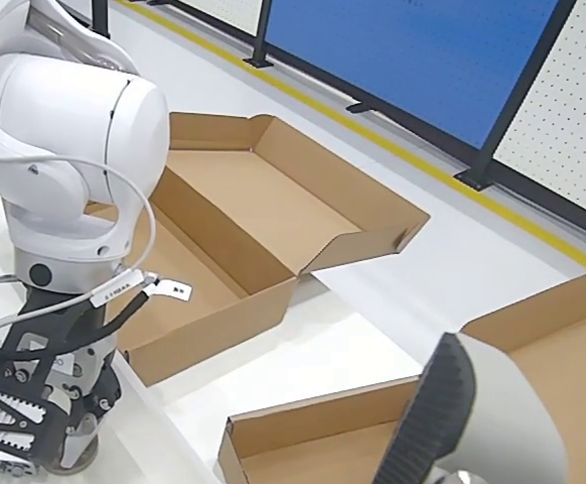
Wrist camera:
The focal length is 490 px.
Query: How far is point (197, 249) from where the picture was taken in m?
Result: About 0.62 m.
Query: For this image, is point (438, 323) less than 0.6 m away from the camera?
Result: no
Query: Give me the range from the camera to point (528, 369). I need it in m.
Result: About 0.46 m.
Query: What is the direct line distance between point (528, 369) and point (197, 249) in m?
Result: Straight line: 0.39 m.
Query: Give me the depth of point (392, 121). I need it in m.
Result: Roughly 2.55 m.
